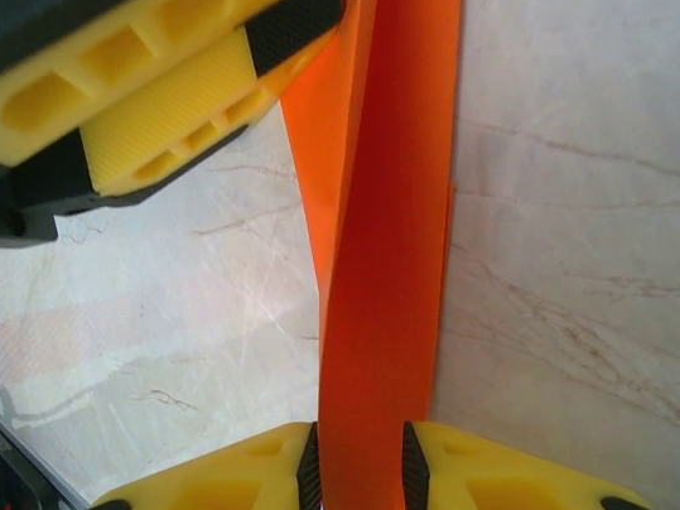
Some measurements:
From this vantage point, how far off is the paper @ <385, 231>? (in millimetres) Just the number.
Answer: 100
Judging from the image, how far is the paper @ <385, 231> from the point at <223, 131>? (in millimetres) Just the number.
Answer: 44
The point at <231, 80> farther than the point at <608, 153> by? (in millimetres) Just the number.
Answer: 25
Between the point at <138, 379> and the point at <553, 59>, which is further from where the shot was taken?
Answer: point at <138, 379>
